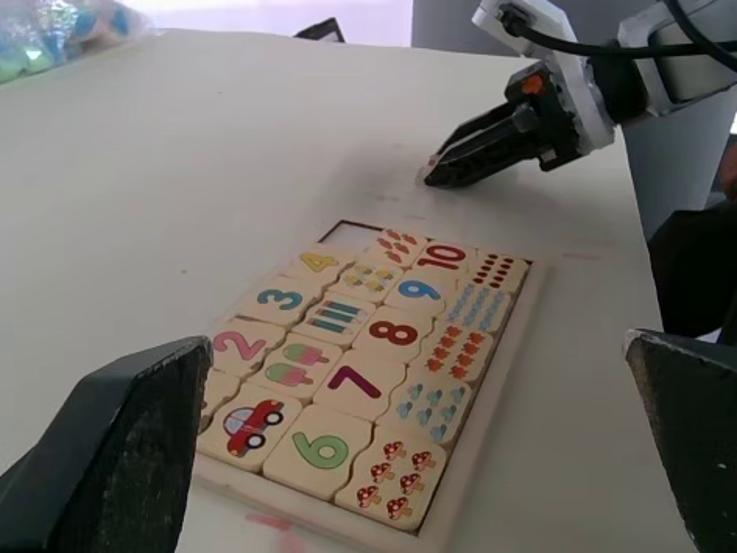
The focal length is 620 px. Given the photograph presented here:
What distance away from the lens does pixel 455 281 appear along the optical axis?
307mm

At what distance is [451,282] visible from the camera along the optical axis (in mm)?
306

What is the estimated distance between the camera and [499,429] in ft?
0.748

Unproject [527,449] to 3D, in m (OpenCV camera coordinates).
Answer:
(0.057, 0.062, 0.221)

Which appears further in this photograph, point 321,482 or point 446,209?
point 446,209

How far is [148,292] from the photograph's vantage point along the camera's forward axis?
0.296 metres

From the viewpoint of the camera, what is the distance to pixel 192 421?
0.294 ft

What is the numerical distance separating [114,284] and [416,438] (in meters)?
0.173

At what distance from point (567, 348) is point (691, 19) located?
0.639 ft

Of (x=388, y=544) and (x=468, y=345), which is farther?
(x=468, y=345)

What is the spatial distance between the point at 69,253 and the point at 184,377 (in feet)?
0.908

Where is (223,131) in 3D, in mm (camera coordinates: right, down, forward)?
(-117, -117, 496)

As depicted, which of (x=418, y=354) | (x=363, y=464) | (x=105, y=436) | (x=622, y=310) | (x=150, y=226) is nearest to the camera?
(x=105, y=436)

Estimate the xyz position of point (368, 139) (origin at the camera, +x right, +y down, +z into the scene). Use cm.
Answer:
(0.0, -10.9, 49.1)

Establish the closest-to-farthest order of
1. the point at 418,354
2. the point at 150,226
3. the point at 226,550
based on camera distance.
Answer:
1. the point at 226,550
2. the point at 418,354
3. the point at 150,226

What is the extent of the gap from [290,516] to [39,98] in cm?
51.6

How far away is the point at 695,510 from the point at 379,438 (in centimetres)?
14.3

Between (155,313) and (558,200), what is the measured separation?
0.265m

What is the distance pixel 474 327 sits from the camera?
0.275 meters

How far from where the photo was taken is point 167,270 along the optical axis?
12.36 inches

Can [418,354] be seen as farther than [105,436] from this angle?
Yes

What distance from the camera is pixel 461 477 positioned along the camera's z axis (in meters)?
0.206

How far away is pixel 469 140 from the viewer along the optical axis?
405 millimetres
